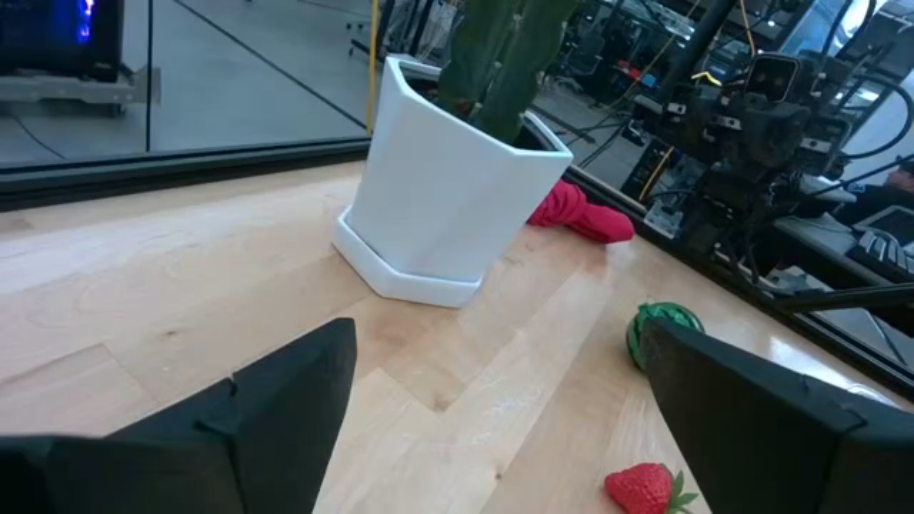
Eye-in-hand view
1. If I want the fingers aimed exactly at the white hexagonal pot located at <454, 187>, how do I shift them without going forward, in mm?
14 left and 0 up
2. Is the small strawberry located at <643, 487> less than 90 millimeters from where the fingers end? Return a boolean.
False
3. remaining end effector advance to the white hexagonal pot located at <454, 187>, in mm? Digits only.
189
